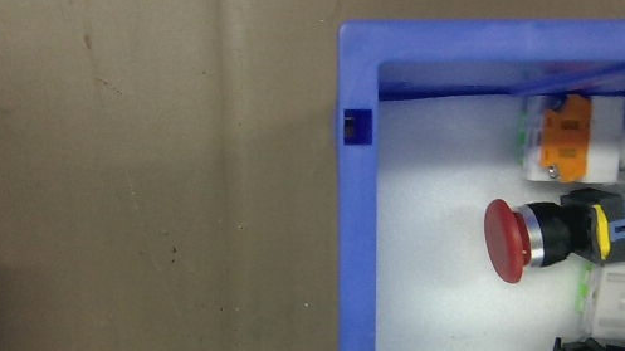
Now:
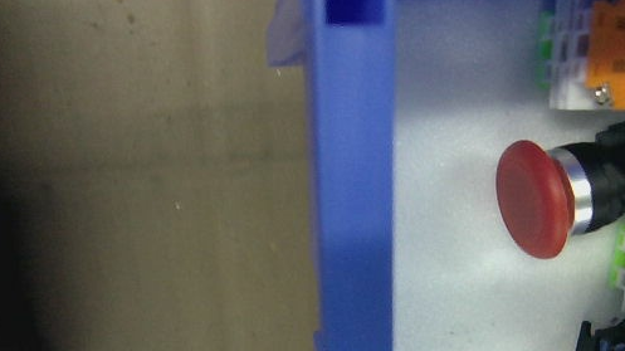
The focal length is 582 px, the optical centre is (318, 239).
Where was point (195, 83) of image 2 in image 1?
[233, 321]
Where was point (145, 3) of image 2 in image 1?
[193, 249]
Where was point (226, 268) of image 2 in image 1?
out of view
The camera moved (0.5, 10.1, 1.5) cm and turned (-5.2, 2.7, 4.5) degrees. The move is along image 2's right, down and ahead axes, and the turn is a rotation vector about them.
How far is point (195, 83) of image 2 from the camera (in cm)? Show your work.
Same point in image 1: (233, 321)
Lens distortion: small
Without the rotation = (233, 321) rotated by (5.2, -2.7, -4.5) degrees = (210, 276)
Disparity in y = 276 - 83 = 193 px
Pixels from centre = 276 - 239 = 37 px
Depth = (focal length · move down - pixels from centre · move ahead) / disparity = (582 · 10.1 - 37 · 1.5) / 193 = (5878.2 - 55.5) / 193 = 5822.7 / 193 = 30.2 cm
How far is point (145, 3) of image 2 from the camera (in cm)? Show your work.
Same point in image 1: (193, 249)
Lens distortion: small
Without the rotation = (193, 249) rotated by (5.2, -2.7, -4.5) degrees = (163, 207)
Disparity in y = 207 - 3 = 204 px
Pixels from centre = 207 - 239 = -32 px
Depth = (focal length · move down - pixels from centre · move ahead) / disparity = (582 · 10.1 - (-32) · 1.5) / 204 = (5878.2 - (-48)) / 204 = 5926.2 / 204 = 29.1 cm
